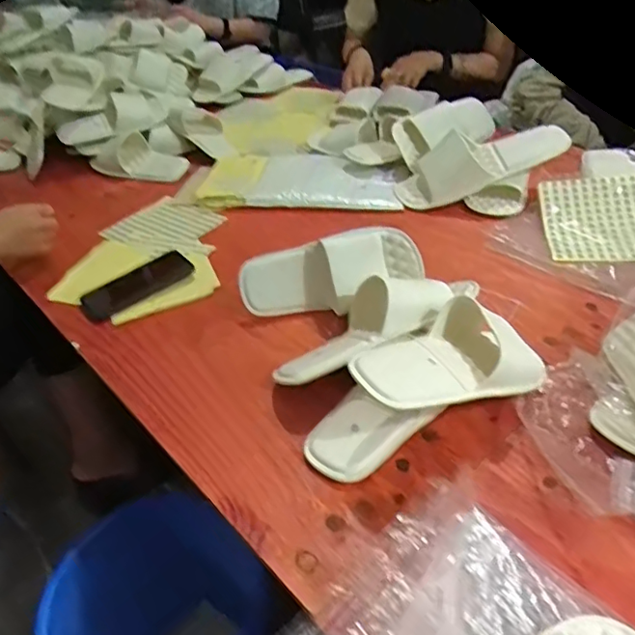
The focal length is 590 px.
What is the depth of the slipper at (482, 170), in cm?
94.9
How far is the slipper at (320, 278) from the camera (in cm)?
75.5
